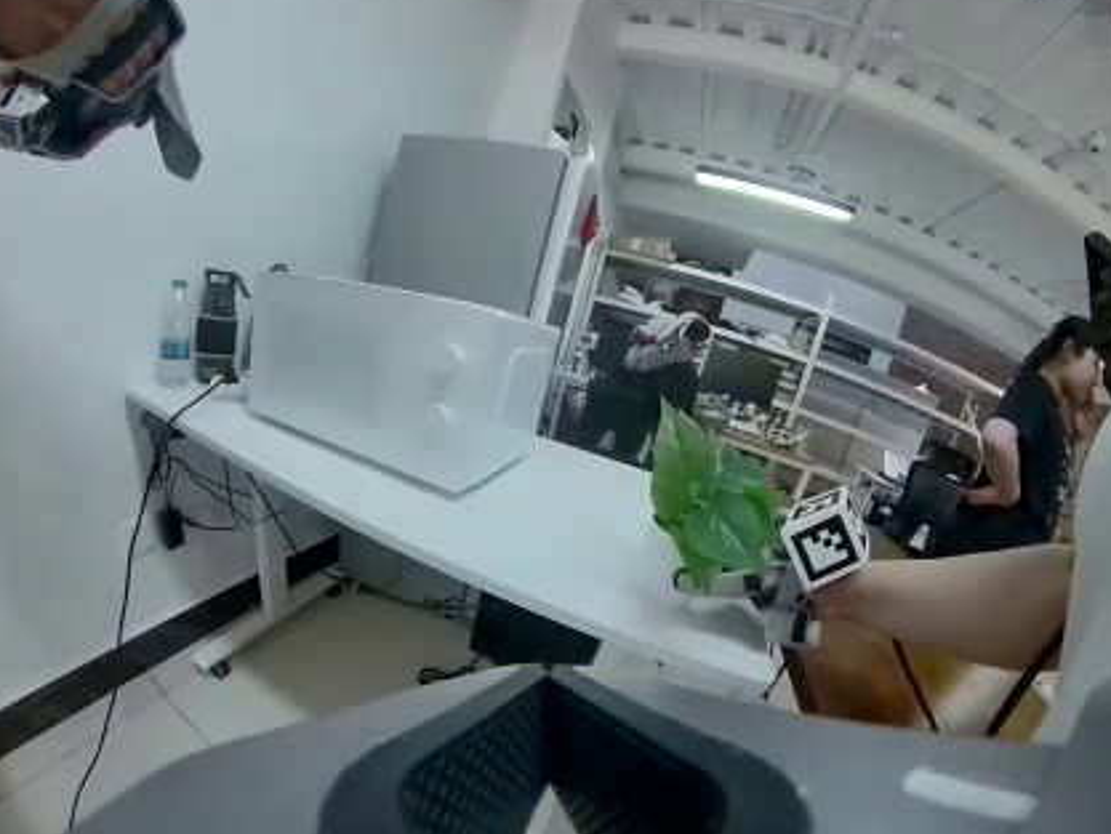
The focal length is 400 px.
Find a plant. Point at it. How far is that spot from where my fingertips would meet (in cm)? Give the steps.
Where the fingertips would meet: pixel (572, 656), depth ≈ 11.0 cm
Plant: pixel (718, 496), depth ≈ 35.6 cm
Forward = object depth - fingertip depth = 35.6 - 11.0 = 24.6 cm
Right of the fingertips ≈ 15.1 cm
Down from the fingertips ≈ -2.9 cm
Total distance = sqrt(forward^2 + right^2 + down^2) = sqrt(24.6^2 + 15.1^2 + (-2.9)^2) = 29.0 cm
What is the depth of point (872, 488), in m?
2.576
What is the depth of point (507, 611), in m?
1.156
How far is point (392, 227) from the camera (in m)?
1.026
